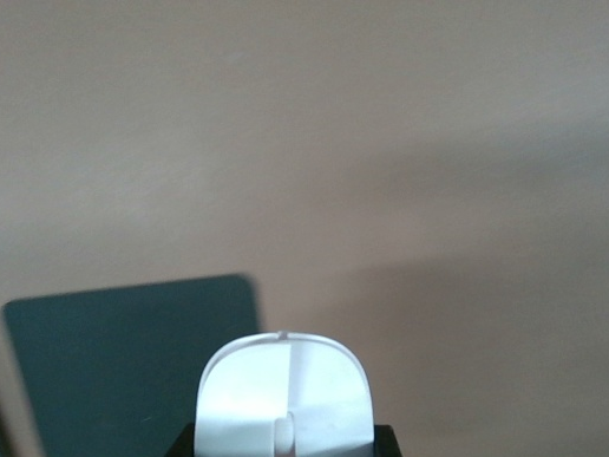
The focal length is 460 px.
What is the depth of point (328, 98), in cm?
25.3
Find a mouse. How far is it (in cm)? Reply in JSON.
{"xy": [285, 455], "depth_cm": 13.1}
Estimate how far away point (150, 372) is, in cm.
28.9
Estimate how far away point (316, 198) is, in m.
0.265
